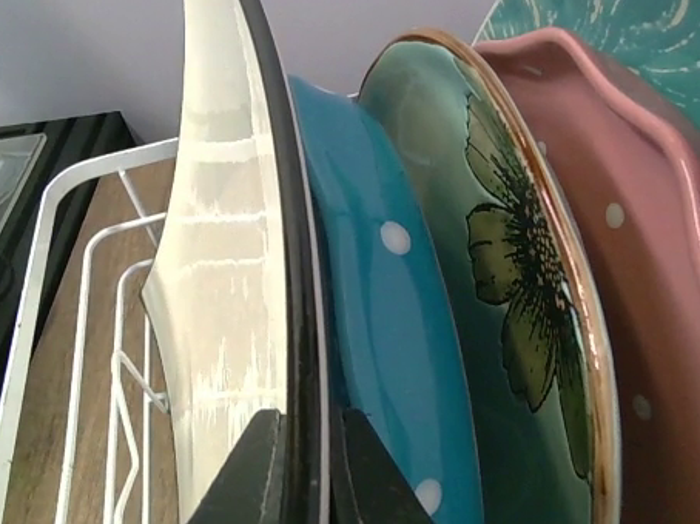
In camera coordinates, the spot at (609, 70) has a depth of 14.8 cm.
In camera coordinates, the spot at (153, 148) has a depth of 27.0 cm.
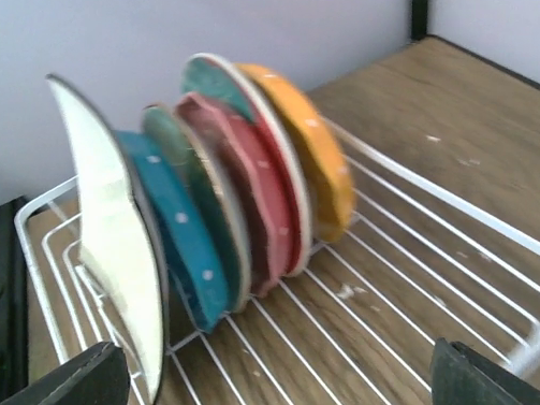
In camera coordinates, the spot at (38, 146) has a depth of 61.7 cm.
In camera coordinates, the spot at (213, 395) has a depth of 36.4 cm.
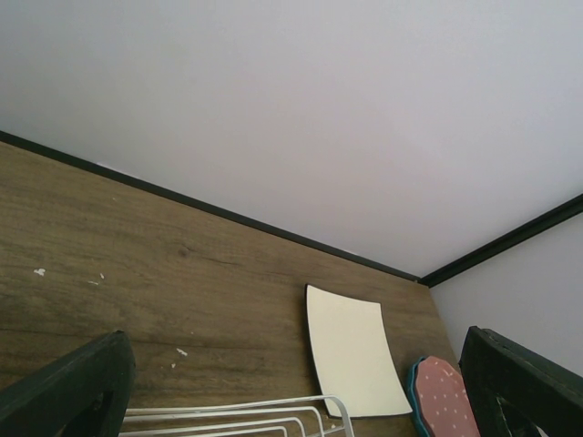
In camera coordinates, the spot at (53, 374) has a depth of 6.8 cm.
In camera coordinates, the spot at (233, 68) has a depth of 44.5 cm.
